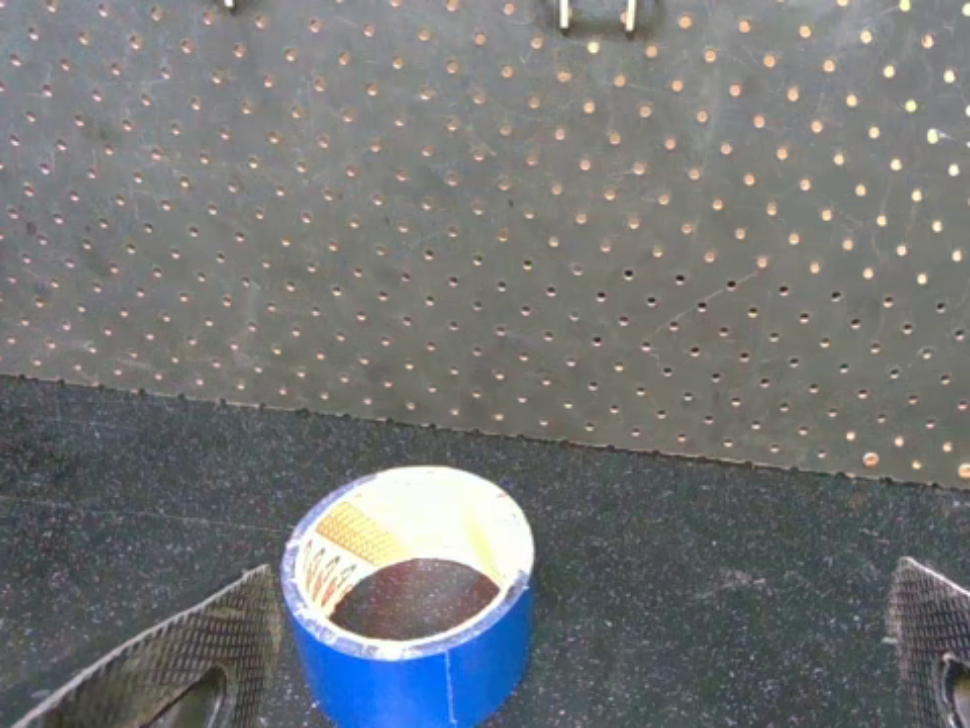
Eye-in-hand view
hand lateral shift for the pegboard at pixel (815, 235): 0.105 meters right
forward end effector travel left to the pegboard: 0.237 meters
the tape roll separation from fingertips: 0.201 meters
